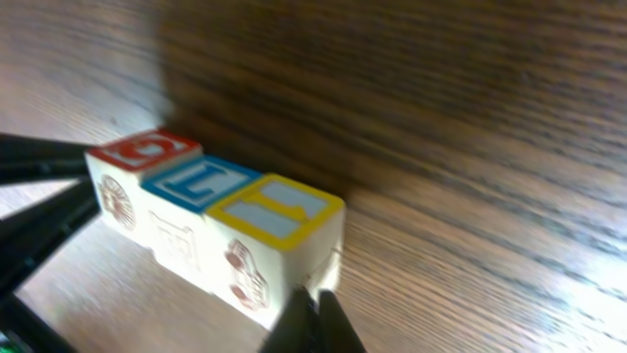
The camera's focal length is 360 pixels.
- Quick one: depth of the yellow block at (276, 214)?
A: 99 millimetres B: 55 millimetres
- A
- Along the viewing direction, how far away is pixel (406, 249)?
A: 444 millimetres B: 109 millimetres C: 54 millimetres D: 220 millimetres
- B
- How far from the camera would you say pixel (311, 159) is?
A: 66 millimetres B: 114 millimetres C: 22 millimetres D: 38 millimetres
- B
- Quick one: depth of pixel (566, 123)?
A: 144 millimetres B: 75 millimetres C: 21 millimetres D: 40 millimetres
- B
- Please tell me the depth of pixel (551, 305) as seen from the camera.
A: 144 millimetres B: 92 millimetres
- B
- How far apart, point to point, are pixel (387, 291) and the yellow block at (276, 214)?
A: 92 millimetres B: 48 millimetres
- B
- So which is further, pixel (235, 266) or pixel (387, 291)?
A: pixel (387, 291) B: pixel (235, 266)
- A
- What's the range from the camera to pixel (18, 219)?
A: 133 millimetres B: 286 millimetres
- A
